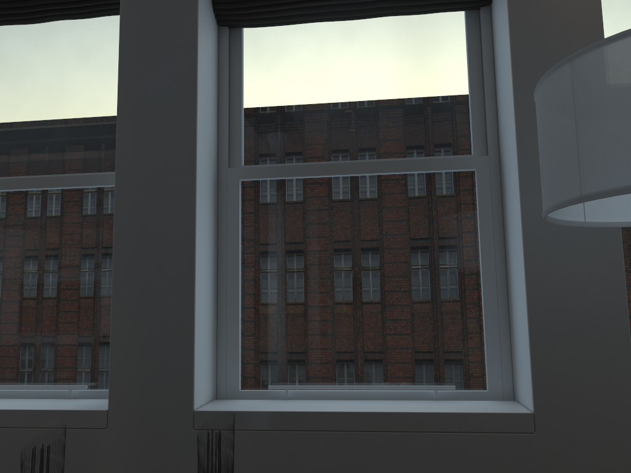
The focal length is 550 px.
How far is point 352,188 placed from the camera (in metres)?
2.77

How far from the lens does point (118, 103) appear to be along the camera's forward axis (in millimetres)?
2617

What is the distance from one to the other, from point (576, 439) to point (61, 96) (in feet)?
10.1

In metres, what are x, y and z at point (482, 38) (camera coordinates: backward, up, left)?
(-2.78, 1.01, -0.85)

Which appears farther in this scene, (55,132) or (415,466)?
(55,132)

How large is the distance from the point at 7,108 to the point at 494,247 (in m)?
2.77

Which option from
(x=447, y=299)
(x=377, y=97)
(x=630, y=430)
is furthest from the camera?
(x=377, y=97)

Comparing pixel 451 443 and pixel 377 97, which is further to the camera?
pixel 377 97

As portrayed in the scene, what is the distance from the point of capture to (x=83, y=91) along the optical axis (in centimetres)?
306

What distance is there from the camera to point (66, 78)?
3.08 m

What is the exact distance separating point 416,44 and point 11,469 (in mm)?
2826

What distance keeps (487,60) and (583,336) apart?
142 centimetres

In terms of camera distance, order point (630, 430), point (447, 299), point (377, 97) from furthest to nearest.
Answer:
point (377, 97) → point (447, 299) → point (630, 430)

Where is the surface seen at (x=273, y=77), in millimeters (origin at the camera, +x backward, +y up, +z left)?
(-2934, 855, 223)

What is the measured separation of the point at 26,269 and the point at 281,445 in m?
1.69

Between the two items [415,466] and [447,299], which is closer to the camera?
[415,466]

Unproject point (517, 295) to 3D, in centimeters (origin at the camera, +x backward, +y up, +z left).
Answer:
(-243, -26, -90)

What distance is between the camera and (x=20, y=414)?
8.16 ft

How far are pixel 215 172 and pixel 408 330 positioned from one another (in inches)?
49.6

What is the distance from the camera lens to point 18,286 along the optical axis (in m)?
2.92

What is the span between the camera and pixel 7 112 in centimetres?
310

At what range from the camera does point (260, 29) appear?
298cm

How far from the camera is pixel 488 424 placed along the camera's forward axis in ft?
7.35
